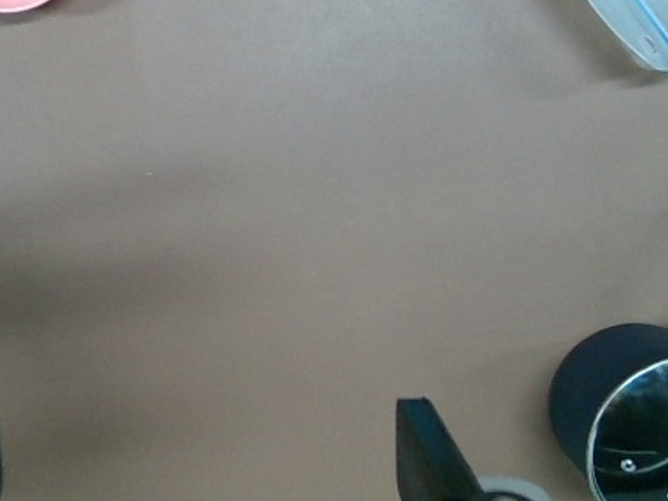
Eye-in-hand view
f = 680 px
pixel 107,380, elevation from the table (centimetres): 0.0
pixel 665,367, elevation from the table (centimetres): 7.6
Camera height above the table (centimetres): 60.6
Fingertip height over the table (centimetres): 45.2
